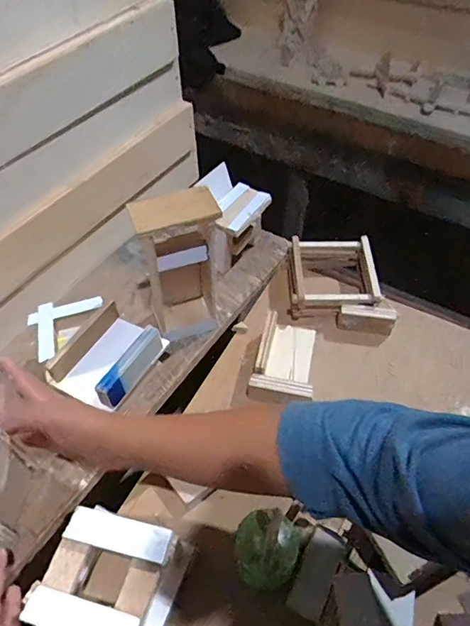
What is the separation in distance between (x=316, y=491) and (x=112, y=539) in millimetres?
177

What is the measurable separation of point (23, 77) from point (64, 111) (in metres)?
0.057

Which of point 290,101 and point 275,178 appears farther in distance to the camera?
point 275,178

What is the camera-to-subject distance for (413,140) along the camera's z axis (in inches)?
43.10

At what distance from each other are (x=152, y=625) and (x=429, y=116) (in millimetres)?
1259

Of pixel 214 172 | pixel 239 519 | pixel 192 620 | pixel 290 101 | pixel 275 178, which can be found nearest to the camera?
pixel 192 620

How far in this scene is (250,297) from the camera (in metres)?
0.664

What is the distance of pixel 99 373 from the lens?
529mm

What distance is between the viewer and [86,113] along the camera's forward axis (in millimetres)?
563

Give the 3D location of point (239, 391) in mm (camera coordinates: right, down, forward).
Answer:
(6, 97, 579)

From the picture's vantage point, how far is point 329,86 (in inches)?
49.39

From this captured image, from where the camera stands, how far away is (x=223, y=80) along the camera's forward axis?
4.267ft

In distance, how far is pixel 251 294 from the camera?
66.5 cm

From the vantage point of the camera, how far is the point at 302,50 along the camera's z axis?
131.6cm

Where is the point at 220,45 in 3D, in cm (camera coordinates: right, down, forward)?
(-4.6, -84.2, 148.2)

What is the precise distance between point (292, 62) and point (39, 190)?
38.02 inches

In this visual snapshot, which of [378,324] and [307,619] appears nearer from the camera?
[307,619]

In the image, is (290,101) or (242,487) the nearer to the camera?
(242,487)

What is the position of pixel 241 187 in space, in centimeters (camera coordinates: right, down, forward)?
(0.9, -18.0, 67.5)

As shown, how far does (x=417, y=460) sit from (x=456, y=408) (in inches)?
11.70

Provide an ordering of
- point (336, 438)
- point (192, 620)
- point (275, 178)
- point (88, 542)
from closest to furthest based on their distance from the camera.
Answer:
point (336, 438) < point (88, 542) < point (192, 620) < point (275, 178)

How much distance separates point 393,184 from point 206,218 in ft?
3.241

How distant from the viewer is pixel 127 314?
66.2cm
